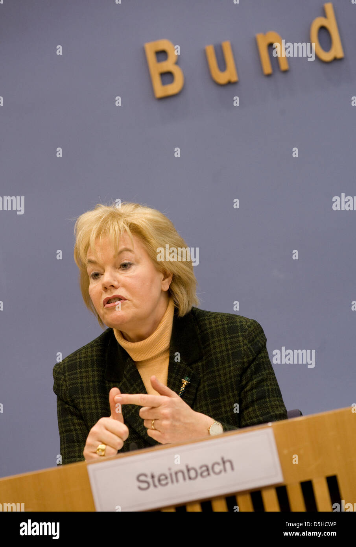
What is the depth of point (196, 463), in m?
1.550
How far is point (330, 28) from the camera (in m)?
5.105
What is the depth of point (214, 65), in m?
5.094
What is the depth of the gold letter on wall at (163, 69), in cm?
510.5
